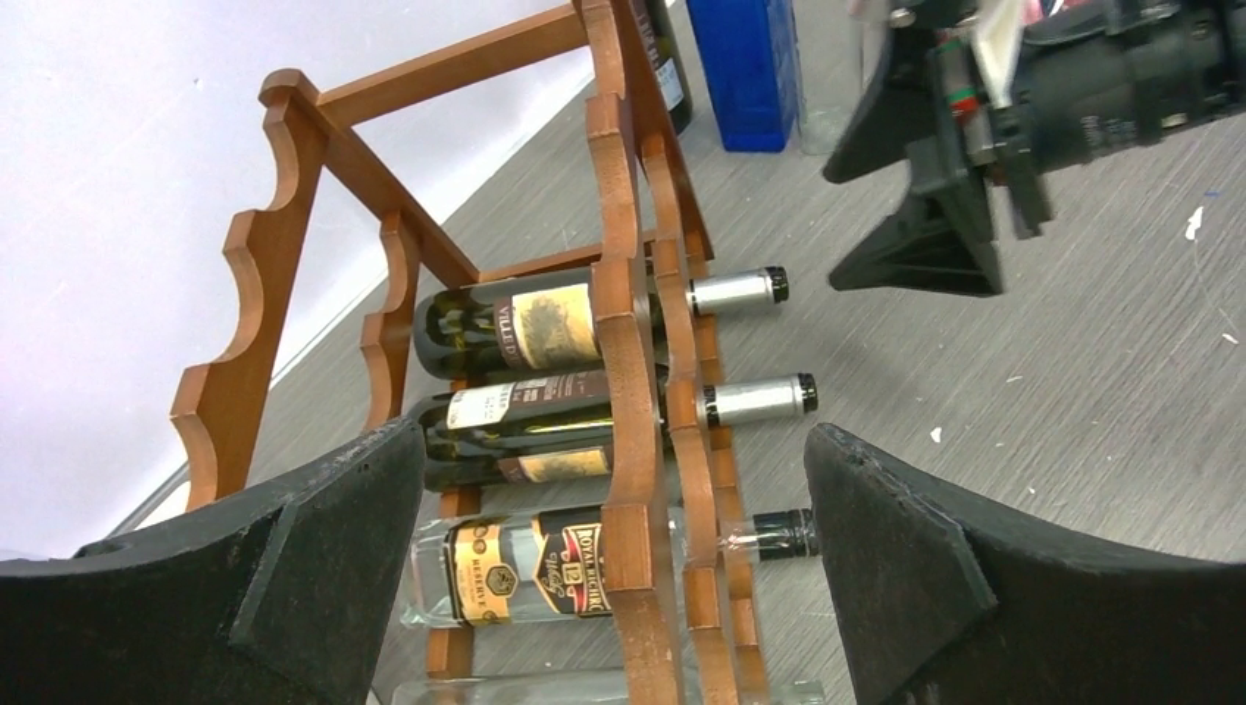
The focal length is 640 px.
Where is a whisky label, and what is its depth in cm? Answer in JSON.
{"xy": [564, 528], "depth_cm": 38.7}
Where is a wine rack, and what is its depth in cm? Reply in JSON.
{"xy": [313, 118], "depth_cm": 39.7}
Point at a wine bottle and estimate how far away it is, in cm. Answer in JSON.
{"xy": [504, 569], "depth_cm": 39.0}
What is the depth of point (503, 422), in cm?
43.4
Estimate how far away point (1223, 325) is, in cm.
39.9
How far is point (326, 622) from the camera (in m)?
0.10
